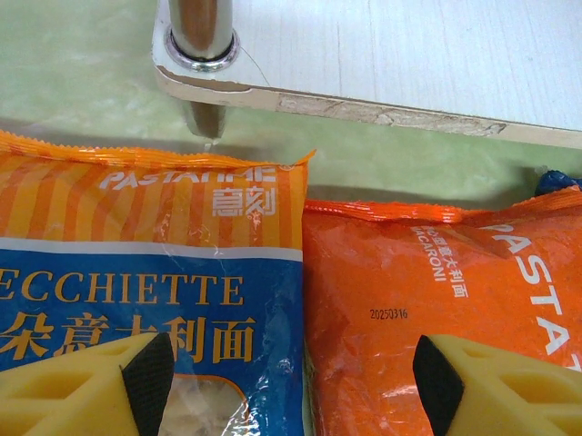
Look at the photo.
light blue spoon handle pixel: No light blue spoon handle visible.
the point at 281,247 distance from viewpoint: 5.9 inches.
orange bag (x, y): 408,281
